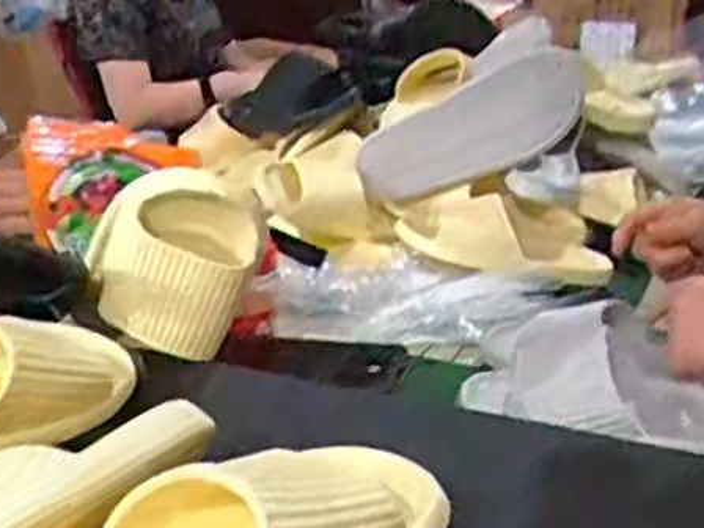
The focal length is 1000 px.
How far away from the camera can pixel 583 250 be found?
1.290m

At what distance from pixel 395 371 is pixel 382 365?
15mm

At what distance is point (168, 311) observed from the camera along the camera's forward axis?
0.733 meters

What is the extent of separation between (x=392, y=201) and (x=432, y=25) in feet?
1.082

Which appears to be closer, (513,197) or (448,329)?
(448,329)

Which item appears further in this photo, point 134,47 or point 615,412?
point 134,47

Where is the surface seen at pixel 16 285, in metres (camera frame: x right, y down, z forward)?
(-0.237, 0.015, 0.719)

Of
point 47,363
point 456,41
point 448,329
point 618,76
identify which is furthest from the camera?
point 618,76

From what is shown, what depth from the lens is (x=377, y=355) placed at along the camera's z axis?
77.2 centimetres

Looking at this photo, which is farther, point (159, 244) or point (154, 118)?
point (154, 118)

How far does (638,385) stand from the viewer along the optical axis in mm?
850

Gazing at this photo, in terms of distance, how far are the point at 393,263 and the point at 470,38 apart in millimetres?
451

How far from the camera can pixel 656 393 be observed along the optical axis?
2.766ft

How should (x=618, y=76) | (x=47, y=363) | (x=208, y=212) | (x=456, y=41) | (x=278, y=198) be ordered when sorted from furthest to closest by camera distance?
(x=618, y=76) > (x=456, y=41) > (x=278, y=198) > (x=208, y=212) > (x=47, y=363)

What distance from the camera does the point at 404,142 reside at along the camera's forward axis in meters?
1.342

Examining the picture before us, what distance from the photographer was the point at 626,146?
4.478 ft

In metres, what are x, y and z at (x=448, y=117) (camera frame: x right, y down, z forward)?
(0.128, -0.194, 1.315)

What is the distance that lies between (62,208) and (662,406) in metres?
0.553

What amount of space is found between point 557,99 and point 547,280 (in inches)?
9.33

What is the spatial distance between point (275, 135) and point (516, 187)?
1.237 ft

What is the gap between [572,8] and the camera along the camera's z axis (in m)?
2.299

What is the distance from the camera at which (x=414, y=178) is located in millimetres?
1338

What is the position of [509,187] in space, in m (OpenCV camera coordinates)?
(0.204, -0.098, 1.285)
